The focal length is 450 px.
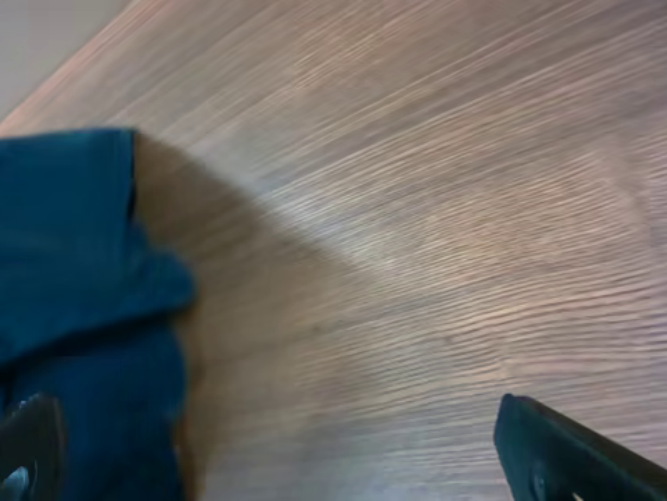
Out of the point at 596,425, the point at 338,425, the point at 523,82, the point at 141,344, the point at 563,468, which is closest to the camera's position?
the point at 563,468

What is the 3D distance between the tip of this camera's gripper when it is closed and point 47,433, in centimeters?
4.8

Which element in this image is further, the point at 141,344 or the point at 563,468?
the point at 141,344

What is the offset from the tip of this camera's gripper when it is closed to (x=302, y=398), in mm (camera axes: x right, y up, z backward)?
(-10, -56, -182)

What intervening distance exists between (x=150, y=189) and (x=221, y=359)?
5.95 inches

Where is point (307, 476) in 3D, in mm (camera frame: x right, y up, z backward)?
(-16, -136, -270)

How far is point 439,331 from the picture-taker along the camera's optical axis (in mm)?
247

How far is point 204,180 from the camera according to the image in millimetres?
329

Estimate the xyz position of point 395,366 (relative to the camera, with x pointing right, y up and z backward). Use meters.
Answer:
(0.034, -0.064, -0.255)

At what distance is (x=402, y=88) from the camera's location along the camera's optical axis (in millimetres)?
270

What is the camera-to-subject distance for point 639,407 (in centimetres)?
20.8

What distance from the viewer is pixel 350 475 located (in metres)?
0.259

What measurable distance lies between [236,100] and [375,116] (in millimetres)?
111

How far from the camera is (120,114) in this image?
0.379 m

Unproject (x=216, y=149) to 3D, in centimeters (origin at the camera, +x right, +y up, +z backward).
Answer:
(-8.7, 7.5, -32.7)

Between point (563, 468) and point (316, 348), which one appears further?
point (316, 348)

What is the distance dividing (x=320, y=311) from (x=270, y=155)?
112 millimetres

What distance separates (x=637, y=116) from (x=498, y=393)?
0.145m

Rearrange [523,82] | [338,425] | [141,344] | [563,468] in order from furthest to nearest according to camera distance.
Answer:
[141,344]
[338,425]
[523,82]
[563,468]

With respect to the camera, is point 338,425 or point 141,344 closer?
point 338,425

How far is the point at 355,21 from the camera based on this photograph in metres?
0.288

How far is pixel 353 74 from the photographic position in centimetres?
28.5

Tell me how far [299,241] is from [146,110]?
19.1 cm

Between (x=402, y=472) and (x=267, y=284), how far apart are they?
0.445 feet

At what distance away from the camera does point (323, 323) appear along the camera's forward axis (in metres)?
0.276

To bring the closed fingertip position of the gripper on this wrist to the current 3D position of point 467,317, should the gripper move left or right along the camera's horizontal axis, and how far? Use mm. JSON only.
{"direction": "right", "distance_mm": 78}

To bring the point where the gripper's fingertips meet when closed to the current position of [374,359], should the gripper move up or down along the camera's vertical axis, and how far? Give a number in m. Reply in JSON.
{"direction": "down", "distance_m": 0.027}
